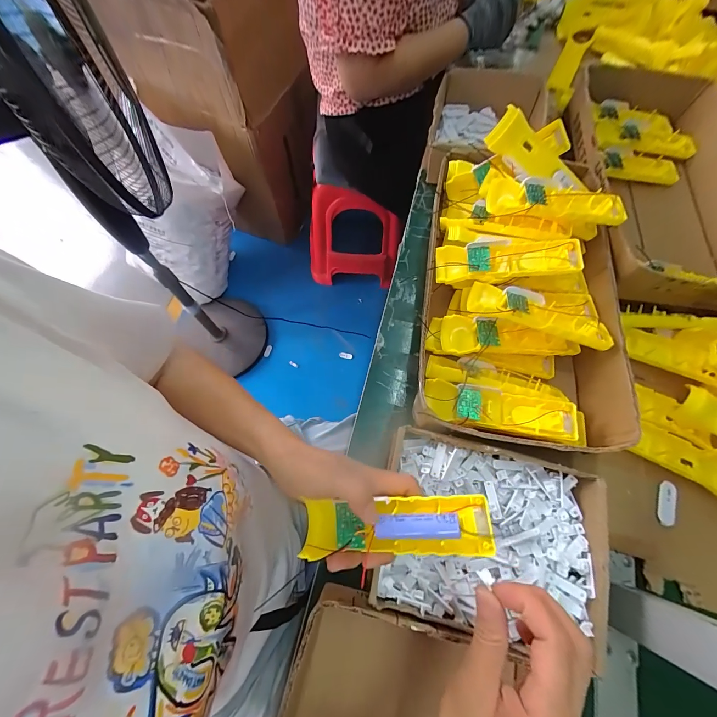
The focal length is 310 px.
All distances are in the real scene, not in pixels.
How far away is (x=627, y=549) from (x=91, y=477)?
507 millimetres

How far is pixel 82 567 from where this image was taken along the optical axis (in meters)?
0.161

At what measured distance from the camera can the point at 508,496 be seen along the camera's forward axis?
333mm

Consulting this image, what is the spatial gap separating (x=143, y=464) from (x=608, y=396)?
17.70 inches

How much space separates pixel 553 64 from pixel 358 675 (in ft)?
3.512

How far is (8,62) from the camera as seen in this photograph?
0.298m

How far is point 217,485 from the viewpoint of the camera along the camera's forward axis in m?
0.236

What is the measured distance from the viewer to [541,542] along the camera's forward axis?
0.313 meters

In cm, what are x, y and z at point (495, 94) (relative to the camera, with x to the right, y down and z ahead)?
(26.8, -51.7, 60.7)

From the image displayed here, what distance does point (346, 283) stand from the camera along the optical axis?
4.308 ft

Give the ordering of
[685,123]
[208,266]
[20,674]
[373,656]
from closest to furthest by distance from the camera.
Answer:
[20,674] < [373,656] < [685,123] < [208,266]

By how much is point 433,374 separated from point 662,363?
30.5 centimetres

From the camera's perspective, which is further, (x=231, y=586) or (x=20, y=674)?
(x=231, y=586)

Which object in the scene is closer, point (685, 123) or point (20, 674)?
point (20, 674)

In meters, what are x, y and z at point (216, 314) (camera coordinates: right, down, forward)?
(-0.568, -0.176, 1.236)

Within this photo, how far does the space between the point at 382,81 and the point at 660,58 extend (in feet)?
1.637

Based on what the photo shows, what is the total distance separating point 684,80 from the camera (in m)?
0.496

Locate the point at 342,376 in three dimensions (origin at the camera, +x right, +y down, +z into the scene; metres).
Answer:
(-0.063, 0.075, 1.258)

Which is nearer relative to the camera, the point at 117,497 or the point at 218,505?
the point at 117,497

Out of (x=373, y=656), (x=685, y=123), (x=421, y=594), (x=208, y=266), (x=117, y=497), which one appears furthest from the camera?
(x=208, y=266)

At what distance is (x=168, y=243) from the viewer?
108.1 centimetres

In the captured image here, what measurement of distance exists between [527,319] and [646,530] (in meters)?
0.278

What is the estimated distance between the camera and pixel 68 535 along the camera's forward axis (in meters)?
0.159
